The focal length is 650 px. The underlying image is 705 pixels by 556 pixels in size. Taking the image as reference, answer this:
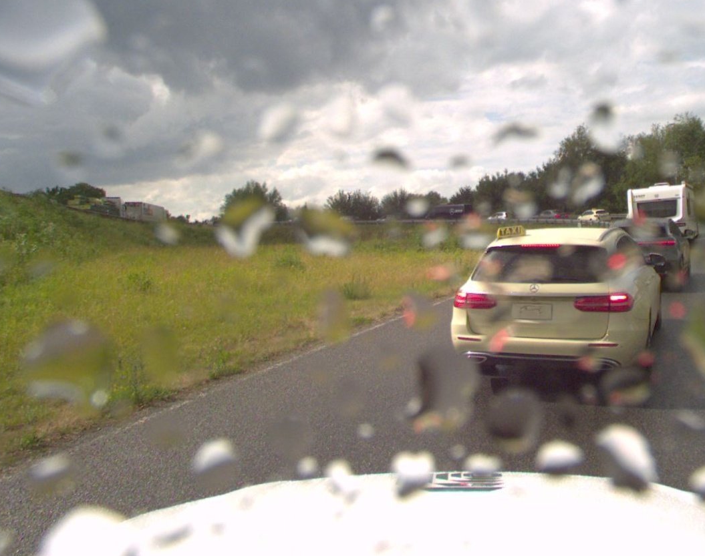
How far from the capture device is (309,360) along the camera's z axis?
7839mm

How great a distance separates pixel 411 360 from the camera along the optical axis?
7517 mm

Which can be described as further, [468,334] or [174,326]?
[174,326]

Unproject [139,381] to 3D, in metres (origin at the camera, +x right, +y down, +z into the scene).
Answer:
(-2.16, 1.05, 7.31)

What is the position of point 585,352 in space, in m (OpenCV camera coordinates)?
(1.99, 0.62, 5.30)

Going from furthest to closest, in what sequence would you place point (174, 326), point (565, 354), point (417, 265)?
point (417, 265) → point (174, 326) → point (565, 354)

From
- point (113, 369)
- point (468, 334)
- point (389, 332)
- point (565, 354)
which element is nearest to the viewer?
point (565, 354)

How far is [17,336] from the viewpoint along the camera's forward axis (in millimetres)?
10731

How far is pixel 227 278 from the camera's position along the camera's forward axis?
20.5 metres

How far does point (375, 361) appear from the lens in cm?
755

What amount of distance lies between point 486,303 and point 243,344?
4730 millimetres

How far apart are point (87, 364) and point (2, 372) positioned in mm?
975

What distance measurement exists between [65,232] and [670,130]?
199 ft

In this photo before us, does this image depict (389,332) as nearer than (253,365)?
No

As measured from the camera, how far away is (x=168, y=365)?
8.47m

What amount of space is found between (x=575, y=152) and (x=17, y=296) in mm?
70061

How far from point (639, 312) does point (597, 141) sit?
75.8 meters

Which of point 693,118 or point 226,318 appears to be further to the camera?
point 693,118

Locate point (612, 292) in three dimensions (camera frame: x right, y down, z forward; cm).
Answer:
(225, 12, 531)

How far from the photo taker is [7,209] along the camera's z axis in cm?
3725

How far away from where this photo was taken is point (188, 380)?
701 centimetres

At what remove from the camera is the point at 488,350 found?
5728mm

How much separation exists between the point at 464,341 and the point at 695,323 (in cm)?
485
